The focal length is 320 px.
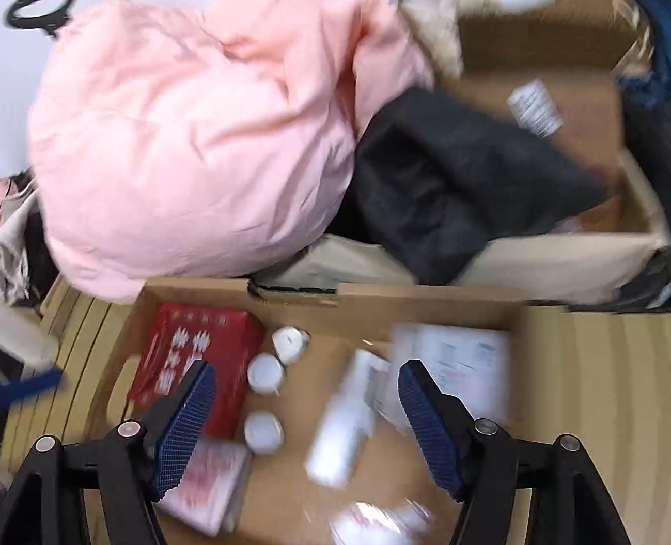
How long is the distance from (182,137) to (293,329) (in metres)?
0.173

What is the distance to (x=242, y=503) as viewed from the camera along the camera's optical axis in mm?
186

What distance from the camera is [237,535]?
0.172m

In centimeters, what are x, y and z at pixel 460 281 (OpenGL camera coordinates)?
(10.3, -0.7, -24.8)

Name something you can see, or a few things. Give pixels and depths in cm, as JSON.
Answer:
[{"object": "big pink coat", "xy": [200, 148], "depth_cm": 19.8}, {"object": "white wrapped packet", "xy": [458, 364], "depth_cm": 17.5}, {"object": "black garment", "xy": [463, 178], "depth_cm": 19.7}, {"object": "shallow cardboard tray", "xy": [458, 315], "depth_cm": 18.5}, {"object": "white spray bottle", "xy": [344, 426], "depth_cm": 18.7}, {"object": "red box", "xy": [225, 354], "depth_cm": 22.9}]

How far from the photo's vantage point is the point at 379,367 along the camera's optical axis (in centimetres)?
21.3

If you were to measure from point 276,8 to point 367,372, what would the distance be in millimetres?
514

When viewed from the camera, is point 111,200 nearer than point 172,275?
Yes

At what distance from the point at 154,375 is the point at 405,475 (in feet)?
0.712

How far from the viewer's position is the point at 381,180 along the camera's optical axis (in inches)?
10.14

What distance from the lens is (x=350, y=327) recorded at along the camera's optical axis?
0.229m

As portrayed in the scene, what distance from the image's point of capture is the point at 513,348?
16.7cm

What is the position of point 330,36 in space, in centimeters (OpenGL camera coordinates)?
(0.1, 18.3, -19.7)

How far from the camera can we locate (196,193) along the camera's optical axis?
0.668 feet

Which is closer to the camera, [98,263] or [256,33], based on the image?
[98,263]

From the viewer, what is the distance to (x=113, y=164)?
0.650 feet

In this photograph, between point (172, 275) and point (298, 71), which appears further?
point (172, 275)

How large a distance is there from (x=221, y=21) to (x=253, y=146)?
391 millimetres
